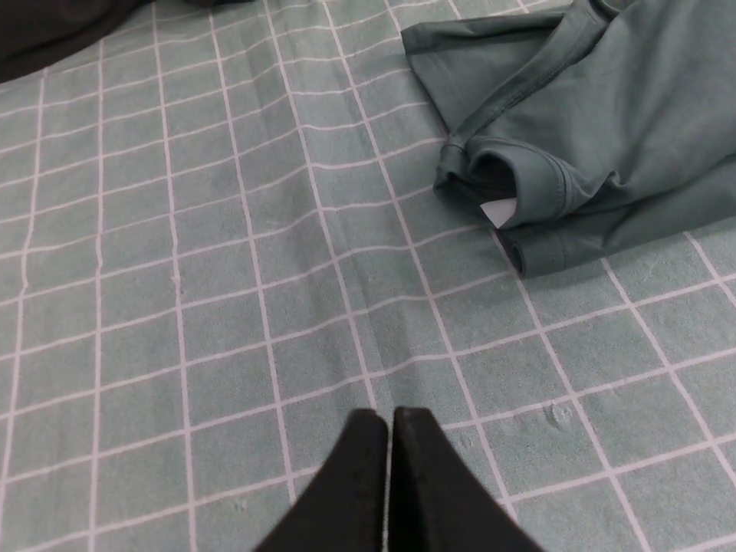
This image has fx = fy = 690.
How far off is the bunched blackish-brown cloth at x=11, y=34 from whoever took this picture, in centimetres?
55.9 cm
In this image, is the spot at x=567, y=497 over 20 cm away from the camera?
yes
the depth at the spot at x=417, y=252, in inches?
15.7 in
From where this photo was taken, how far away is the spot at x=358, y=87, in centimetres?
50.4 cm
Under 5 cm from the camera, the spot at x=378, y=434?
no
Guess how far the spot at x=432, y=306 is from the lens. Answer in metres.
0.375 m
